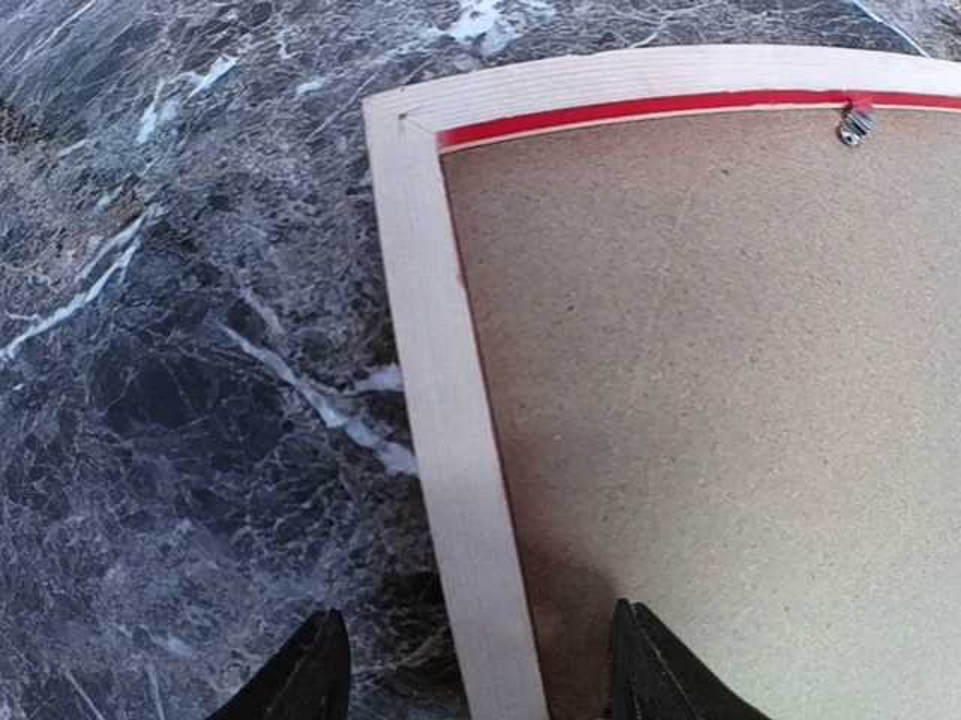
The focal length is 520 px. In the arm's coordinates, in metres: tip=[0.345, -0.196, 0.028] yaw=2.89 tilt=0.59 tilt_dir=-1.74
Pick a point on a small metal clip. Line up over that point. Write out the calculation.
Small metal clip: at (856, 126)
Spot straight below the gripper: (482, 618)
Offset right in the image ≈ 0.116 m
Offset up in the image ≈ 0.125 m
Image right, in the arm's axes = (cos(yaw), sin(yaw)) = (cos(2.89), sin(2.89)) = (-0.969, 0.249)
Image up, in the arm's axes = (-sin(yaw), cos(yaw)) = (-0.249, -0.969)
Move = offset right × image right + offset up × image up = 0.116 × (-0.969, 0.249) + 0.125 × (-0.249, -0.969) = (-0.144, -0.092) m
Target = tip + move = (0.345, -0.196) + (-0.144, -0.092) = (0.201, -0.288) m
Distance to move = √((-0.144)² + (-0.092)²) = 0.171 m
Lined up before moving (within 0.02 m)? 0.171 ≥ 0.02, so no
